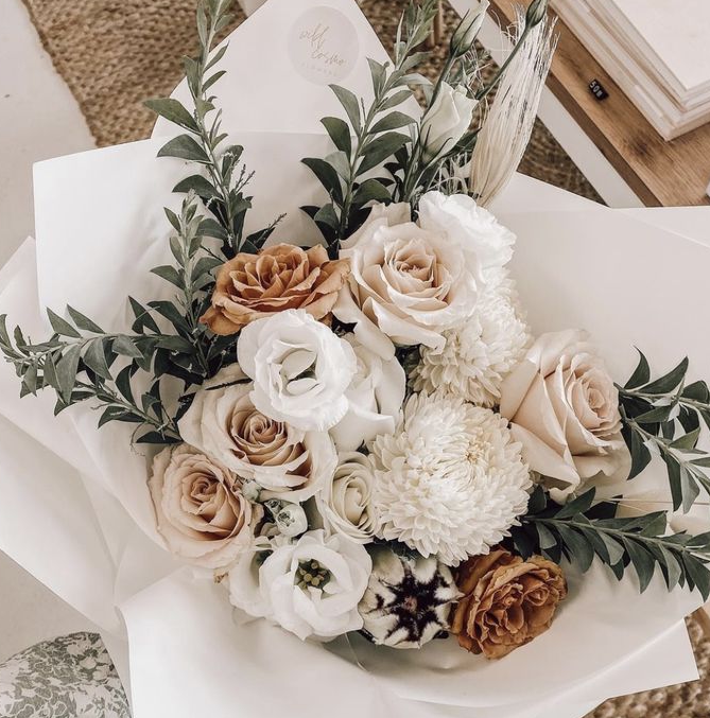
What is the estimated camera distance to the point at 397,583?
527 mm

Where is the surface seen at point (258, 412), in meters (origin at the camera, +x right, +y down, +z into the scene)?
(-0.06, 0.03, 0.50)

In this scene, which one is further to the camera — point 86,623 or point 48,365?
point 86,623

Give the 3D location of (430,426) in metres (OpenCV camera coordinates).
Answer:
(0.05, 0.04, 0.50)

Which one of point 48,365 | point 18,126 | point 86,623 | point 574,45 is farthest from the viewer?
point 18,126

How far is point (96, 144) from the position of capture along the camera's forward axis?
5.10 feet

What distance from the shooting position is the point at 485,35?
122cm

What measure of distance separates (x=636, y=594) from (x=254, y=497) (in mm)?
253

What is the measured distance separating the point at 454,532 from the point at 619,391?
0.15 metres

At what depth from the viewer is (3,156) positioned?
1584 mm

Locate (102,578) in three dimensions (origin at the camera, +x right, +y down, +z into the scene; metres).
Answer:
(-0.18, 0.16, 0.60)

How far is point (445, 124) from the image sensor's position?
518 mm

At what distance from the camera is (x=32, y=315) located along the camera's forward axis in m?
0.56

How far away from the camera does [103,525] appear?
600 mm

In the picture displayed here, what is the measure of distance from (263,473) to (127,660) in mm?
222

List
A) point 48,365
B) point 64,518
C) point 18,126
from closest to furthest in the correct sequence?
point 48,365 < point 64,518 < point 18,126

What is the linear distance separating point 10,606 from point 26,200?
2.39 feet

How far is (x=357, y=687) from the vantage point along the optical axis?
1.78 feet

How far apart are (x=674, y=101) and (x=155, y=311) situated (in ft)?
2.19

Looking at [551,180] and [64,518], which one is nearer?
[64,518]

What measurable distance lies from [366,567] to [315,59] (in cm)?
37

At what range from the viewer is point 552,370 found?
537 mm
